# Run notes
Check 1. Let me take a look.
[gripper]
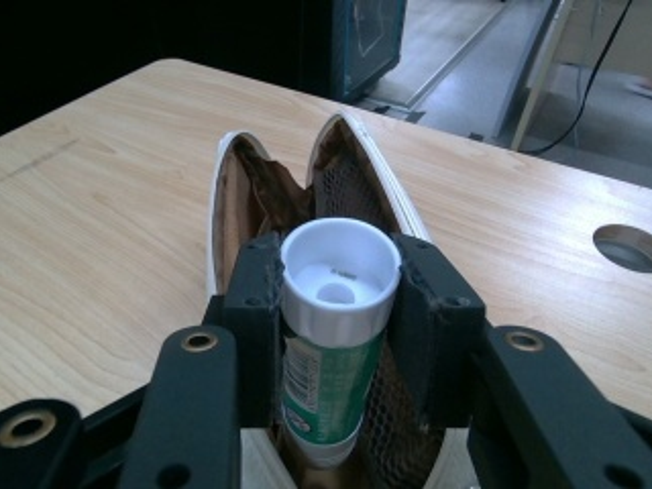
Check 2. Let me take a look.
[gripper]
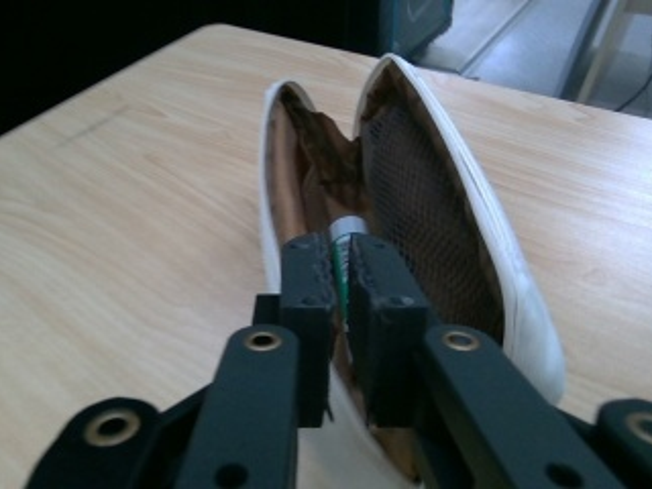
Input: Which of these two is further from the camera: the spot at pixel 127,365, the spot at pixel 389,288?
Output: The spot at pixel 127,365.
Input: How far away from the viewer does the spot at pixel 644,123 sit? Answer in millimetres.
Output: The camera is 366 mm from the spot at pixel 644,123.
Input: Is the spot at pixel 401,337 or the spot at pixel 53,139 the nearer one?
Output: The spot at pixel 401,337, I think.
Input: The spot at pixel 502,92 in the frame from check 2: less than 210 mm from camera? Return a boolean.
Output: False
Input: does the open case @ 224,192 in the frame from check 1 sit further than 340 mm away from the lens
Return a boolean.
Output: False
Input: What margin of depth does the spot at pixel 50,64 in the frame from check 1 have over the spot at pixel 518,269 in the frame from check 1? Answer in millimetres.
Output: About 472 mm.
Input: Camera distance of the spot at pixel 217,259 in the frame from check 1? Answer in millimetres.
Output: Maybe 169 mm.
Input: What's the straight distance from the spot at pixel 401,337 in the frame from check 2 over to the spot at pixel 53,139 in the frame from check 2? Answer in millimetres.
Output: Around 449 mm.
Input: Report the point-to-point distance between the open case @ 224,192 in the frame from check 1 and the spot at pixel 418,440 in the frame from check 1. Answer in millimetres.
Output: Roughly 134 mm in a straight line.
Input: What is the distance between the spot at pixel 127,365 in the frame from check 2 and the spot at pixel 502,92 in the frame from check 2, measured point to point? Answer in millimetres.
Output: Best guess: 381 mm.
